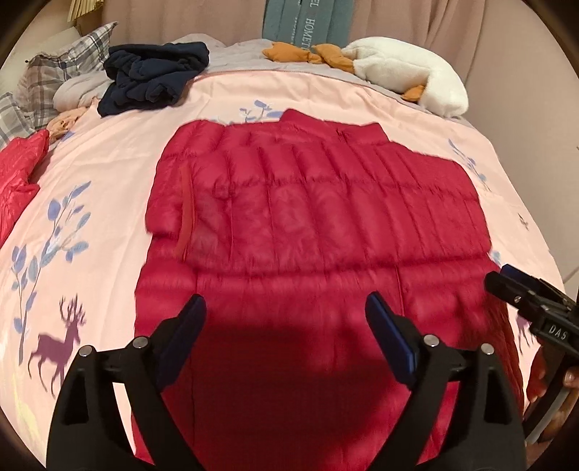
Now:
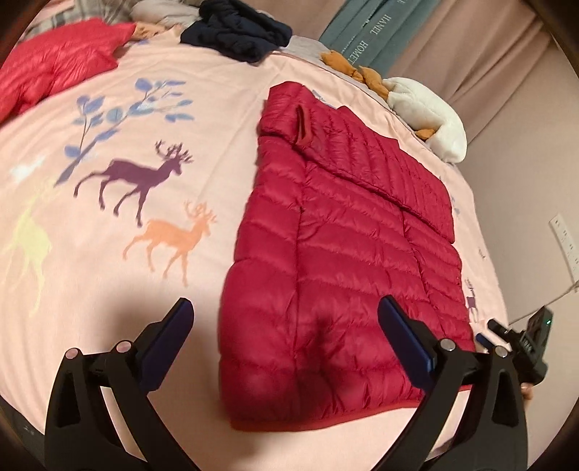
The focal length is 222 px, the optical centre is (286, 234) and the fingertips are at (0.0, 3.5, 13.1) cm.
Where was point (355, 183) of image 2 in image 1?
[291, 273]
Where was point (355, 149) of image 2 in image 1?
[281, 204]
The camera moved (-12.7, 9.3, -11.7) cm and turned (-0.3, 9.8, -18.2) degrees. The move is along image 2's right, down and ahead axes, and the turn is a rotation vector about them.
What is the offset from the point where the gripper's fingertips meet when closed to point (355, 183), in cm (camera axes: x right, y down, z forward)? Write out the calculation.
Match in image 1: (291, 273)
Lens distortion: small
Corrected for the turn = (291, 273) rotated by (0.3, -9.8, 18.2) degrees = (241, 266)
Shift in x = 241 - 355 = -114 px
Pixels from centre = 241 - 286 = -45 px
Depth = (focal length * move right - pixels from centre * move ahead) / shift = (222 * (-12.7) - (-45) * (-11.7)) / (-114) = (-2819.4 - 526.5) / (-114) = -3345.9 / (-114) = 29.4 cm
Right of the camera ≈ 9.5 cm
Down from the camera ≈ -7.2 cm
Offset = (right, down, depth) - fingertips = (9.5, -7.2, 29.4) - (0.0, 3.5, 13.1) = (9.5, -10.7, 16.3) cm
Between the fingers? no
